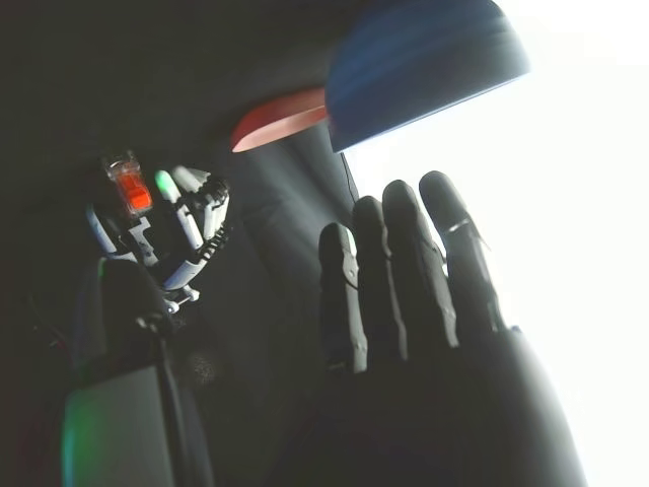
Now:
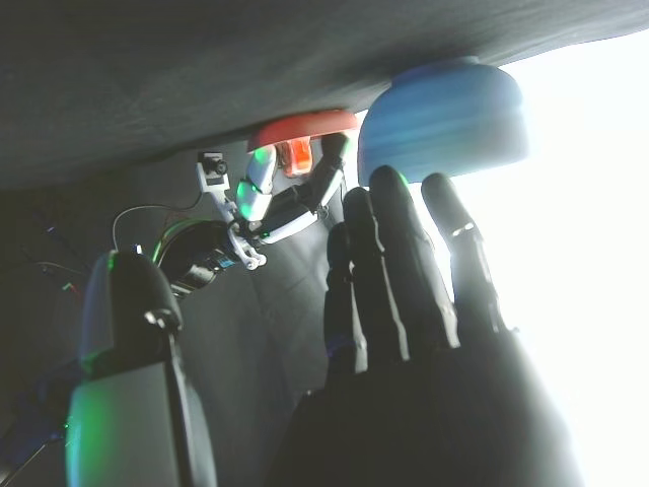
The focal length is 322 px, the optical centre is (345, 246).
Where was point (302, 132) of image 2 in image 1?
[280, 115]
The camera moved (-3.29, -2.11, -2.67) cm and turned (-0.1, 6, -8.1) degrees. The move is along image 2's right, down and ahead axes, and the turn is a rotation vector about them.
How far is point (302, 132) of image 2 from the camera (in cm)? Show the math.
Match in image 1: (280, 115)
Lens distortion: small
Corrected for the turn = (280, 115) rotated by (0.1, -6, 8.1) degrees = (264, 101)
Shift in x = 264 − 302 = -38 px
Pixels from centre = 264 − 345 = -81 px
Depth = (focal length × move right − pixels from centre × move ahead) ÷ shift = (322 × (-3.29) − (-81) × (-2.67)) ÷ (-38) = (-1059.38 − 216.27) ÷ (-38) = -1275.65 ÷ (-38) = 33.6 cm
